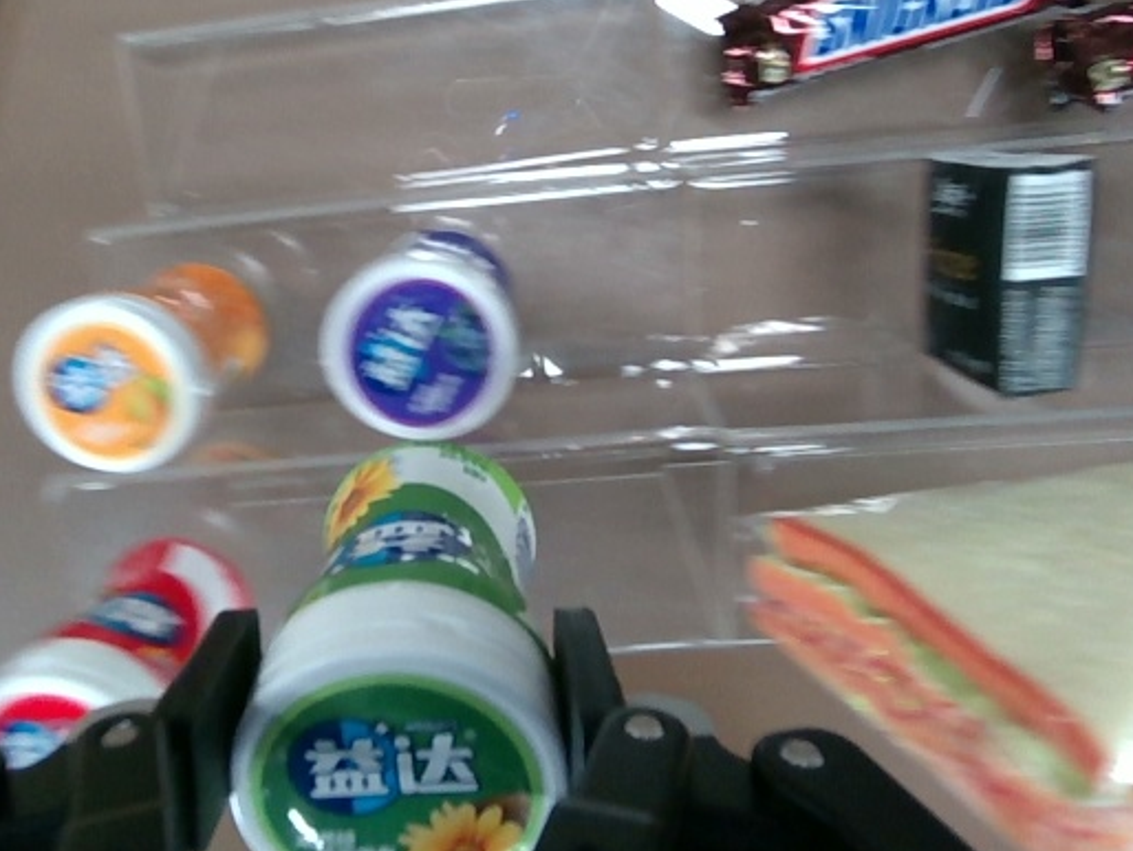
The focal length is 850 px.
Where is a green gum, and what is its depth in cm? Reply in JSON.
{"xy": [400, 730], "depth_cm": 12.8}
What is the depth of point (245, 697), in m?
0.14
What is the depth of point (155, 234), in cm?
42.1
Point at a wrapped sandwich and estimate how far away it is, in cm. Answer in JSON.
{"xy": [988, 649], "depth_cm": 19.9}
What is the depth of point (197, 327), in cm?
27.9
